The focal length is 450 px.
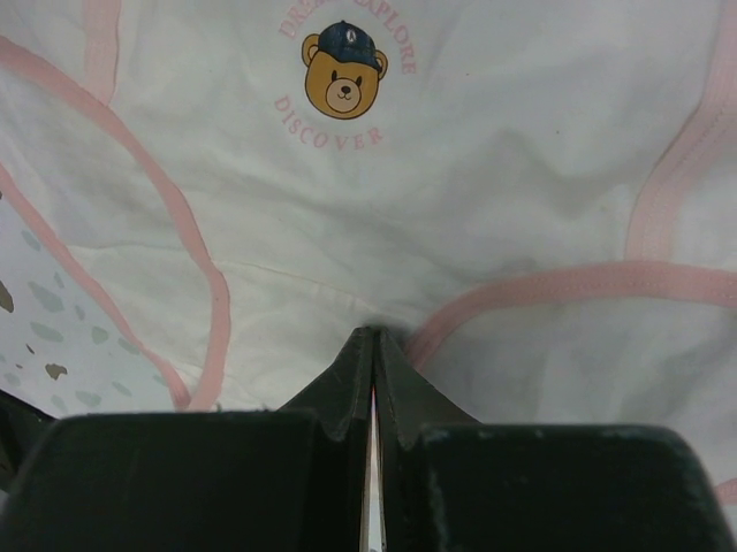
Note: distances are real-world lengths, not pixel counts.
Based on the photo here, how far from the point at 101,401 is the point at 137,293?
9.9cm

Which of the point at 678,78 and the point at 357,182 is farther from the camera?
the point at 357,182

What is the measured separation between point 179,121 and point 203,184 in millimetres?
20

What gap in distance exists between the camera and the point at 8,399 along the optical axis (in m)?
0.278

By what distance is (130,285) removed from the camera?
182mm

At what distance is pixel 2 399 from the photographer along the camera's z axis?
0.914ft

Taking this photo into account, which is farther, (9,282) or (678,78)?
(9,282)

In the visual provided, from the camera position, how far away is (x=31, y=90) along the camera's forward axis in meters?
0.151

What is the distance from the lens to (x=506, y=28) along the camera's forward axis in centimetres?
9.6

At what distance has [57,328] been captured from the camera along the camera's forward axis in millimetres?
220

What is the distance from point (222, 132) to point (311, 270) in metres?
0.049

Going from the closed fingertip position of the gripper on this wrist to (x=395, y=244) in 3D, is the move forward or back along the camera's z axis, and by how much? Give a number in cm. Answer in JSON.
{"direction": "back", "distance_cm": 1.9}

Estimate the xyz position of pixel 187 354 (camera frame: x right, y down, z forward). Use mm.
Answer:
(-80, 30, 190)

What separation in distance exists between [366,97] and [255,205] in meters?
0.051

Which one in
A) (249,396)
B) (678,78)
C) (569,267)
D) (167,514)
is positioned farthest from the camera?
(249,396)

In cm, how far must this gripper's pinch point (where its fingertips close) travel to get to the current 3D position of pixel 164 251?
8.5

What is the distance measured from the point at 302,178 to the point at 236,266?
0.153 feet

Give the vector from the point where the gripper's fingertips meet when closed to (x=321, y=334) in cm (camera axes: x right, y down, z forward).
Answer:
(-1.8, 0.0, 0.6)

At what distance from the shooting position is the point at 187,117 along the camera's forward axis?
0.133 meters

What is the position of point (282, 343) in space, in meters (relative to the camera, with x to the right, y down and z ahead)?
(-0.035, 0.022, 0.165)

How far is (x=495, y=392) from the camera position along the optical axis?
0.144 metres

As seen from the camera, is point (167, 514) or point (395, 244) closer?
point (167, 514)

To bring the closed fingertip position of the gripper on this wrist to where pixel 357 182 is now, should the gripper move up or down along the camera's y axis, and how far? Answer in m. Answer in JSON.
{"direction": "up", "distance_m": 0.045}

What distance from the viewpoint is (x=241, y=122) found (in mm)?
127

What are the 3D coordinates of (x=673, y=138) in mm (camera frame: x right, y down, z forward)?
(63, -31, 96)

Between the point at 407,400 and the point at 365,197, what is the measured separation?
0.197 ft

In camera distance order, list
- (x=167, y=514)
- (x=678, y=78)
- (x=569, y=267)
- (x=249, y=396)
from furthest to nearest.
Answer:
(x=249, y=396) → (x=569, y=267) → (x=678, y=78) → (x=167, y=514)
